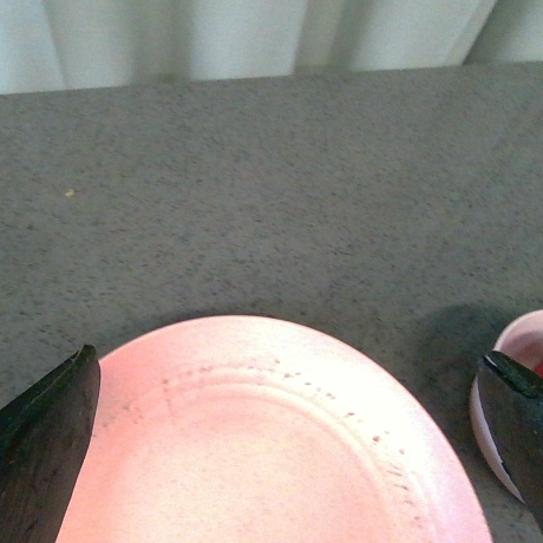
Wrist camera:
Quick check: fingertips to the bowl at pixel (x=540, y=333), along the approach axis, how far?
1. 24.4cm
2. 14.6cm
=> 2
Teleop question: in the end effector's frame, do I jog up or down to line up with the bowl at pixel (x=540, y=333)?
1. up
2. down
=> 2
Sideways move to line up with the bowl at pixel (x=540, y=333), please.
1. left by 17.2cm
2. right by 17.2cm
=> 2
